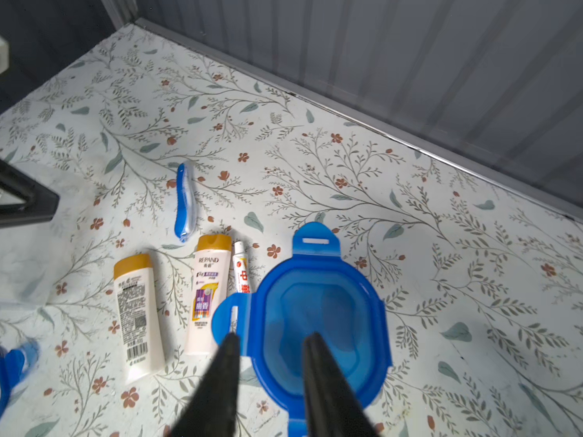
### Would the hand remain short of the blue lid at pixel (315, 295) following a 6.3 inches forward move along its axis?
No

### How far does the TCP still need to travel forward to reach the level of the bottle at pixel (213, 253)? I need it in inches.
7.2 inches

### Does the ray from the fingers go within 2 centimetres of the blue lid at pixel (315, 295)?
No

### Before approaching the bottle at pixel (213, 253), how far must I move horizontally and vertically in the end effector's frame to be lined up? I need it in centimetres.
Left by 7.5 centimetres, down by 10.2 centimetres

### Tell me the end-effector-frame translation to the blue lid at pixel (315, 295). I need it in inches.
Right by 1.0 inches, down by 1.7 inches, forward by 2.6 inches

